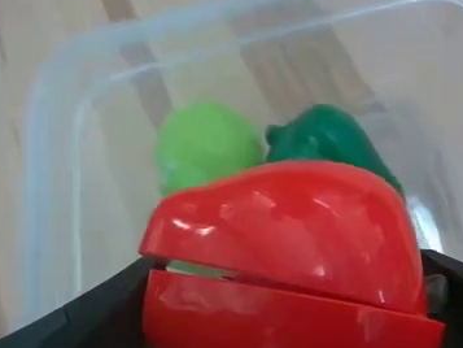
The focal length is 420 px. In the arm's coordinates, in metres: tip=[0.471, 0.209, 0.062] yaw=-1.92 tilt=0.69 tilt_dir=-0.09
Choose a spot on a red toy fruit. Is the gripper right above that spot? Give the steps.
Red toy fruit: at (288, 288)
Where the gripper would land: (292, 267)
Gap right in the picture ≈ 0.003 m
Gap up in the picture ≈ -0.008 m
Picture right, in the arm's axes = (cos(yaw), sin(yaw)) = (cos(-1.92), sin(-1.92)) = (-0.342, -0.940)
Picture up, in the arm's axes = (-sin(yaw), cos(yaw)) = (0.940, -0.342)
Move = gap right × picture right + gap up × picture up = 0.003 × (-0.342, -0.940) + (-0.008) × (0.940, -0.342) = (-0.009, 0.000) m
Target = tip + move = (0.471, 0.209) + (-0.009, 0.000) = (0.462, 0.209) m
Distance to move = √((-0.009)² + 0.000²) = 0.009 m
Lined up (within 0.02 m)? 0.009 < 0.02, so yes
